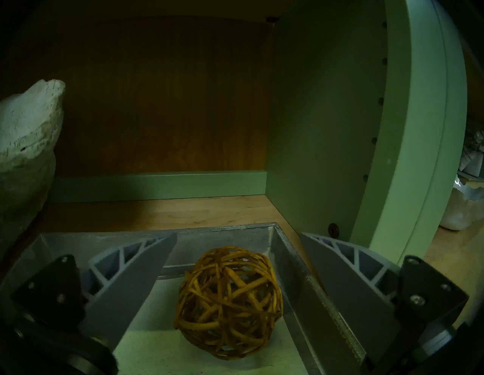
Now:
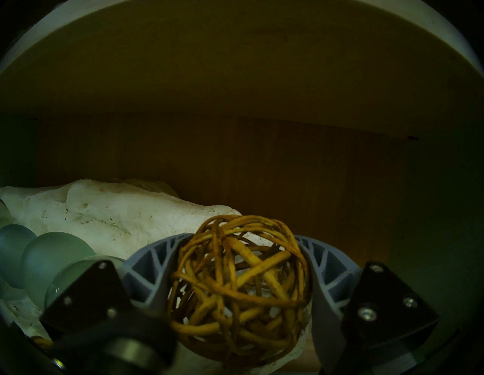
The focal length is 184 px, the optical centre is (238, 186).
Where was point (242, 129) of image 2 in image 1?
[100, 31]
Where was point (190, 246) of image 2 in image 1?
on the gripper
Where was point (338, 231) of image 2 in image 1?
[209, 122]
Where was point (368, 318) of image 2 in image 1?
on the gripper
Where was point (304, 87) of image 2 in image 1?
out of view
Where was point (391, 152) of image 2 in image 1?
[255, 36]
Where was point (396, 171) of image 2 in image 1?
[262, 56]
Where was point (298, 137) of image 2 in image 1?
[153, 28]
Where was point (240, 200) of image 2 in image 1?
[103, 101]
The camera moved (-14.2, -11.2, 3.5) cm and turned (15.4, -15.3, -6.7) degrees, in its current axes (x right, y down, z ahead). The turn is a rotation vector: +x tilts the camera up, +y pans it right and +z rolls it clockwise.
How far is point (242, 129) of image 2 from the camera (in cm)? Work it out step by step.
In image 1: (100, 31)
Lens distortion: too large to triangulate
Depth by eye ≈ 33.2 cm
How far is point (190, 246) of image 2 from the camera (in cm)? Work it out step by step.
In image 1: it moves with the camera, so can't triangulate
Depth by eye ≈ 9.2 cm
